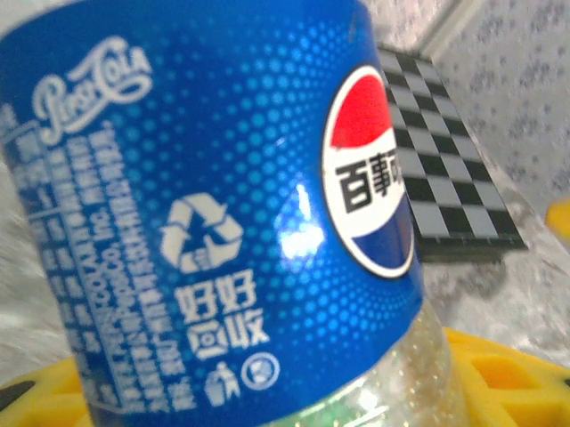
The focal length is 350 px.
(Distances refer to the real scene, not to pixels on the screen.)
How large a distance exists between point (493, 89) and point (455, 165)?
283 mm

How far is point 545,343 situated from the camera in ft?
1.36

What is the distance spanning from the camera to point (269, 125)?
0.165 feet

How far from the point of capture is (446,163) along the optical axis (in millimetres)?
456

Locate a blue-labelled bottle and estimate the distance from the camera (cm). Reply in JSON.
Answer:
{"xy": [223, 205], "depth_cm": 4.9}

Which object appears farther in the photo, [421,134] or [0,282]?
[421,134]

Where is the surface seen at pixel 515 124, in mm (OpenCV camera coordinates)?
(402, -160, 615)

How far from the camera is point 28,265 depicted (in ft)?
0.88

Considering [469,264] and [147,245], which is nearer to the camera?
[147,245]

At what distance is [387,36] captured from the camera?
643mm

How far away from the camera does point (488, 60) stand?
629mm

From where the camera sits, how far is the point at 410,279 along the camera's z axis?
0.207 feet

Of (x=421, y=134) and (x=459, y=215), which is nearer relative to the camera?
(x=459, y=215)

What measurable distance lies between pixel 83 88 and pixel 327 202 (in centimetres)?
3.7

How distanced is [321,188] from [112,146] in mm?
30

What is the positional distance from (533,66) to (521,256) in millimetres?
329

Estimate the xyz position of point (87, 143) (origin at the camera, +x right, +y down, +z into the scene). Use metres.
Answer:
(-0.027, -0.010, 0.047)

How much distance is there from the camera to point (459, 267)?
42.7 cm
